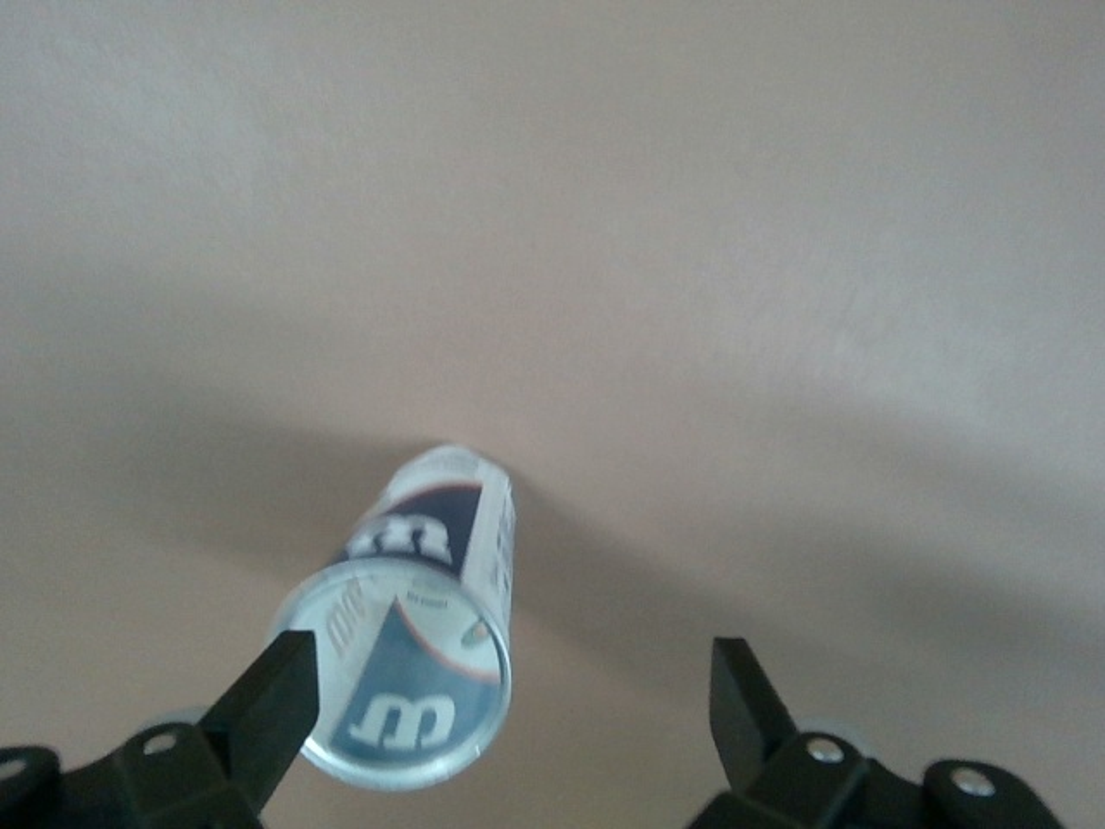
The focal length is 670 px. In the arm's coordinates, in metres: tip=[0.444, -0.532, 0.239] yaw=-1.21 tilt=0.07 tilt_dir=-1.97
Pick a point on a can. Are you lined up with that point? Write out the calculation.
Can: pixel (442, 586)
Going straight down, the gripper lands at: (522, 470)
Offset right in the picture ≈ -0.026 m
Offset up in the picture ≈ -0.001 m
Picture right, in the arm's axes = (cos(yaw), sin(yaw)) = (cos(-1.21), sin(-1.21)) = (0.353, -0.936)
Picture up, in the arm's axes = (-sin(yaw), cos(yaw)) = (0.936, 0.353)
Move = offset right × picture right + offset up × picture up = -0.026 × (0.353, -0.936) + (-0.001) × (0.936, 0.353) = (-0.010, 0.024) m
Target = tip + move = (0.444, -0.532) + (-0.010, 0.024) = (0.434, -0.508) m
Distance to move = √((-0.010)² + 0.024²) = 0.026 m
Lined up (within 0.02 m)? 0.026 ≥ 0.02, so no
